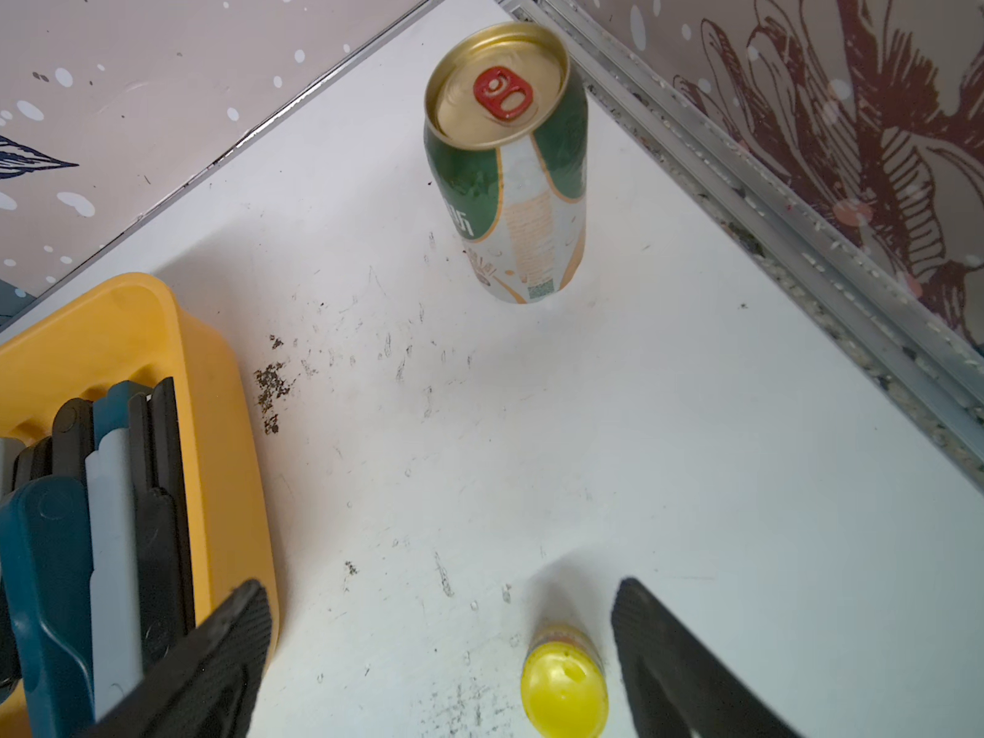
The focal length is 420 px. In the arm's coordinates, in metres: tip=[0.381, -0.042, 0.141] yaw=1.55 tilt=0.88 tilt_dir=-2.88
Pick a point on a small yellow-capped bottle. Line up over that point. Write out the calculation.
Small yellow-capped bottle: at (563, 687)
Spot straight below the gripper: (523, 565)
Gap right in the picture: about 0.018 m
Gap up in the picture: about -0.038 m
Picture right, in the arm's axes = (cos(yaw), sin(yaw)) = (cos(1.55), sin(1.55)) = (0.021, 1.000)
Picture up, in the arm's axes = (-sin(yaw), cos(yaw)) = (-1.000, 0.021)
Move = gap right * picture right + gap up * picture up = 0.018 * (0.021, 1.000) + (-0.038) * (-1.000, 0.021) = (0.038, 0.017) m
Target = tip + move = (0.381, -0.042) + (0.038, 0.017) = (0.419, -0.025) m
Distance to move = sqrt(0.038^2 + 0.017^2) = 0.042 m
Lined up already (within 0.02 m)? 0.042 >= 0.02, so no
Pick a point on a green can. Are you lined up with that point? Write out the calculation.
Green can: at (511, 166)
Spot straight below the gripper: (523, 565)
Gap right in the picture: about 0.019 m (measured in the arm's xy plane; from this camera angle, the point appears left of the landing spot)
Gap up in the picture: about 0.128 m
Picture right, in the arm's axes = (cos(yaw), sin(yaw)) = (cos(1.55), sin(1.55)) = (0.021, 1.000)
Picture up, in the arm's axes = (-sin(yaw), cos(yaw)) = (-1.000, 0.021)
Move = gap right * picture right + gap up * picture up = 0.019 * (0.021, 1.000) + 0.128 * (-1.000, 0.021) = (-0.128, 0.022) m
Target = tip + move = (0.381, -0.042) + (-0.128, 0.022) = (0.253, -0.020) m
Distance to move = sqrt((-0.128)^2 + 0.022^2) = 0.130 m
Lined up (within 0.02 m)? 0.130 >= 0.02, so no
